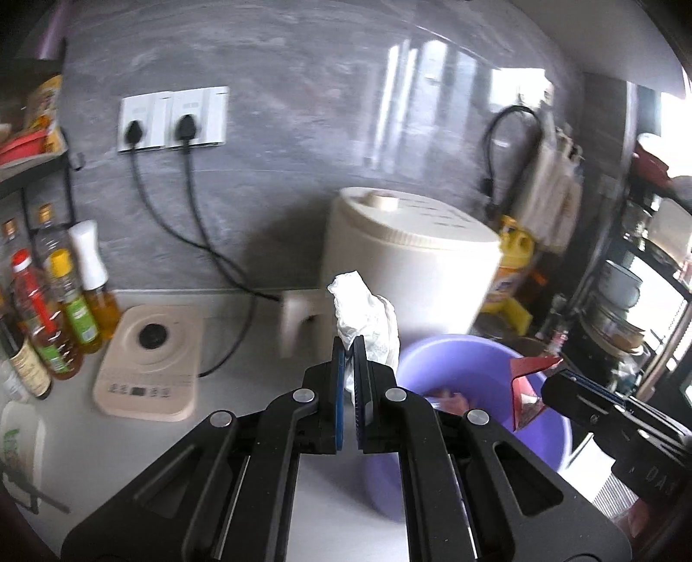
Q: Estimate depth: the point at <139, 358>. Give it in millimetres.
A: 296 mm
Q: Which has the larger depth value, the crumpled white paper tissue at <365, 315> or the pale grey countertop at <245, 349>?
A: the pale grey countertop
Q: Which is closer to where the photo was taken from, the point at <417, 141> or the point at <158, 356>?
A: the point at <158, 356>
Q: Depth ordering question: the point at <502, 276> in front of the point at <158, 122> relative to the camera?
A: no
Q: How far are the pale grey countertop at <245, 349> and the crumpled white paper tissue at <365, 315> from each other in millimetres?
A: 340 mm
